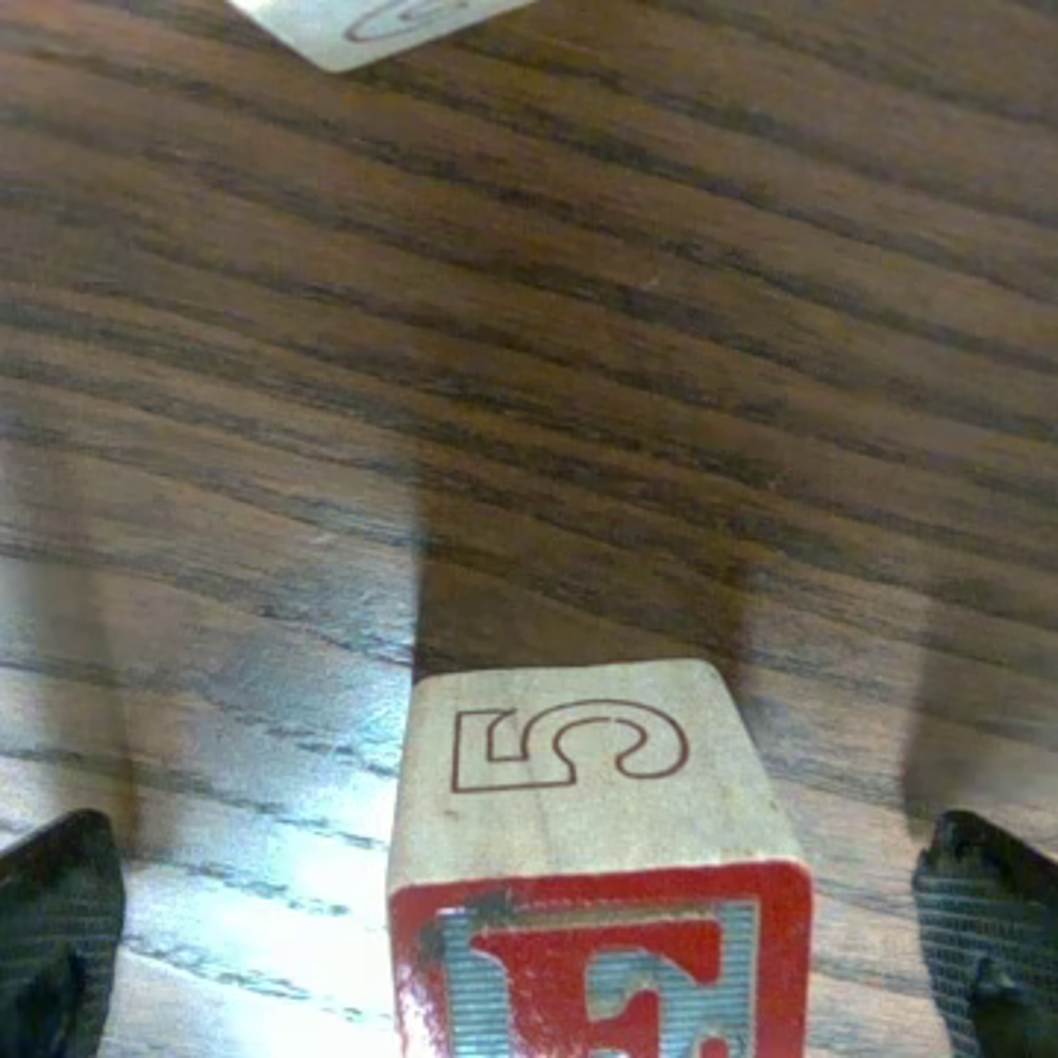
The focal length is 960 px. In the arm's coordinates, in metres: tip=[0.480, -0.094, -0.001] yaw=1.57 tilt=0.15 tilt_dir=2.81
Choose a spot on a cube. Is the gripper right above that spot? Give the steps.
Cube: at (601, 880)
Spot straight below the gripper: (501, 841)
Error right in the image ≈ 0.006 m
Error up in the image ≈ 0.019 m, after correcting for the viewing angle (in raw pixels, the point is below the landing spot)
Image right, in the arm's axes = (cos(yaw), sin(yaw)) = (cos(1.57), sin(1.57)) = (0.001, 1.000)
Image up, in the arm's axes = (-sin(yaw), cos(yaw)) = (-1.000, 0.001)
Move = error right × image right + error up × image up = 0.006 × (0.001, 1.000) + 0.019 × (-1.000, 0.001) = (-0.019, 0.006) m
New position = tip + move = (0.480, -0.094) + (-0.019, 0.006) = (0.461, -0.088) m
Length of the move = √((-0.019)² + 0.006²) = 0.01992 m
Lined up (within 0.02 m)? 0.01992 < 0.02, so yes
